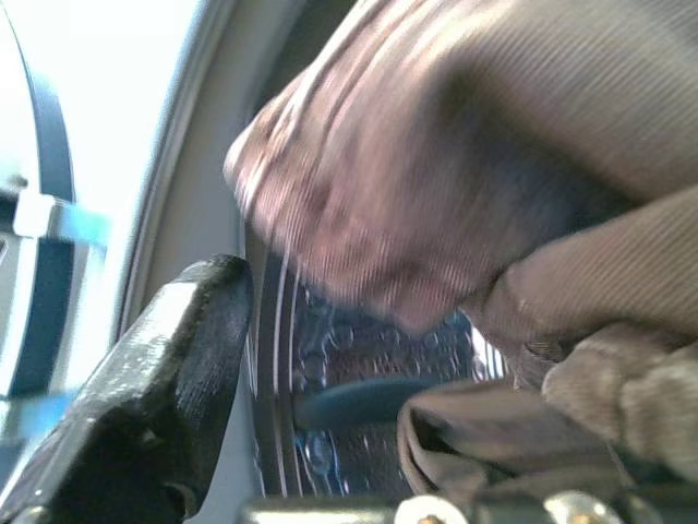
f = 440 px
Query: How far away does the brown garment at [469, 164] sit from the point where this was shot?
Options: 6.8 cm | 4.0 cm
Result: 6.8 cm
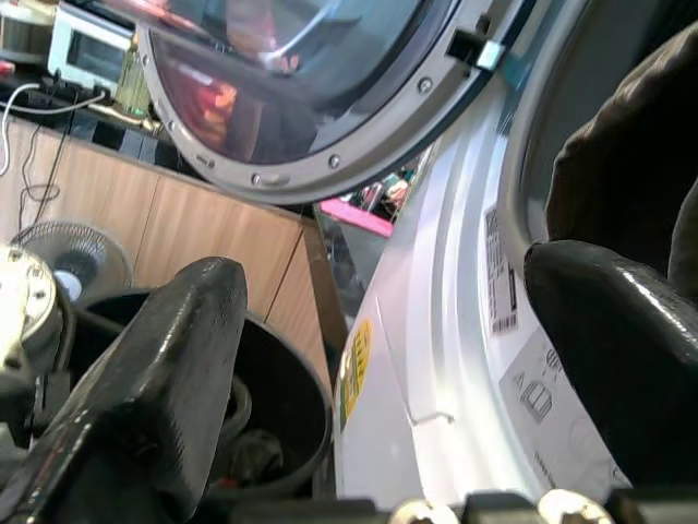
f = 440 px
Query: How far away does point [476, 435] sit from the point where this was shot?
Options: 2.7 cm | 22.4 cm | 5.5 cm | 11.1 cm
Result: 22.4 cm
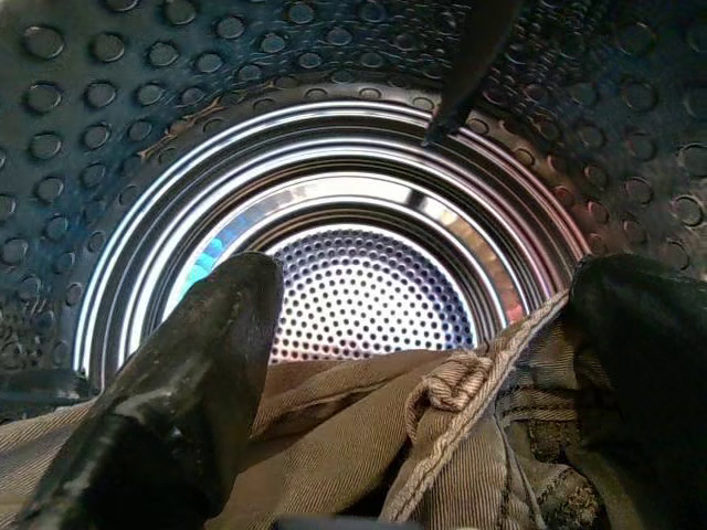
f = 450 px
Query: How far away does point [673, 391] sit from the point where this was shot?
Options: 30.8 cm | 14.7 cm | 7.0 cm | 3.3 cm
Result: 7.0 cm
